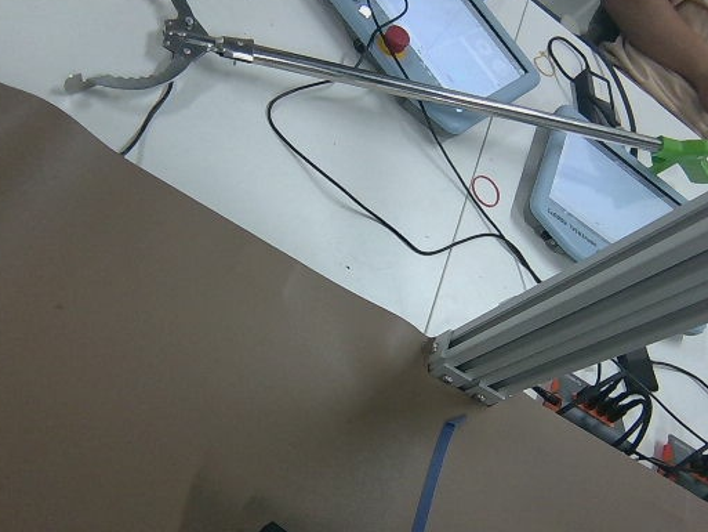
<question>Report the depth value at the spot at pixel <187, 35>. Reply in plain English.</question>
<answer>The estimated depth of the spot at pixel <187, 35> from the camera is 625 mm.</answer>
<question>The spot at pixel <351, 4> and the spot at pixel <131, 336>: distance? Reply in plain English.</question>
<answer>Straight-line distance, the spot at pixel <351, 4> to the spot at pixel <131, 336>: 498 mm.</answer>
<question>How far away does the spot at pixel <341, 187> sit from the point where this was shot? Reply in plain English.</question>
<answer>From the viewpoint of this photo, the spot at pixel <341, 187> is 659 mm away.</answer>
<question>What distance separates the spot at pixel <108, 57> from the camera? Reply in plain English.</question>
<answer>The distance from the camera to the spot at pixel <108, 57> is 607 mm.</answer>
<question>Which is nearer in depth, the spot at pixel <131, 336> or the spot at pixel <325, 239>? Reply in plain English.</question>
<answer>Out of the spot at pixel <131, 336> and the spot at pixel <325, 239>, closest to the camera is the spot at pixel <131, 336>.</answer>
